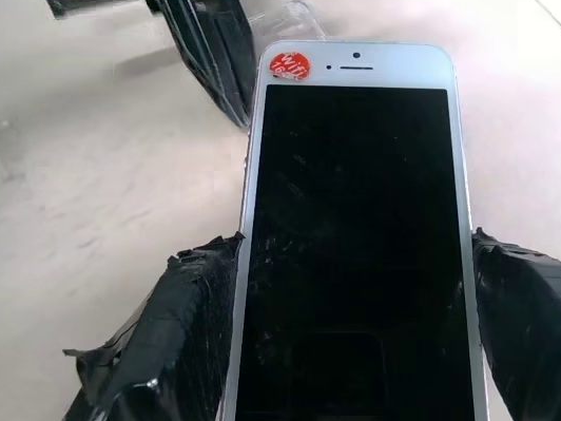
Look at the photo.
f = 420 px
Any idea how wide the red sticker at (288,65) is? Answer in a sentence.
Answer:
The red sticker at (288,65) measures 0.012 m across.
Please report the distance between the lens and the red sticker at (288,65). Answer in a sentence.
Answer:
The distance between the camera and the red sticker at (288,65) comes out to 0.126 m.
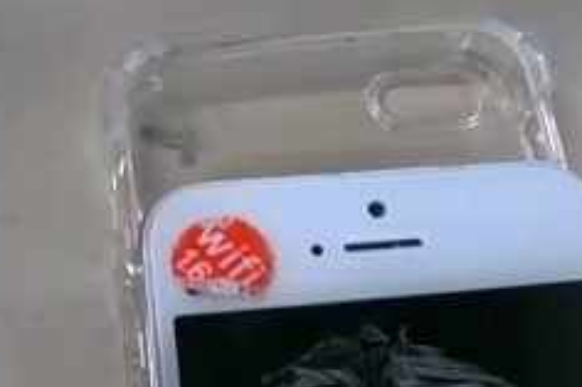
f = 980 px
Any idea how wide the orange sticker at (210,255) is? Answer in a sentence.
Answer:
The orange sticker at (210,255) measures 0.012 m across.
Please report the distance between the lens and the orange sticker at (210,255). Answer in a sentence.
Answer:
The distance between the camera and the orange sticker at (210,255) comes out to 0.112 m.
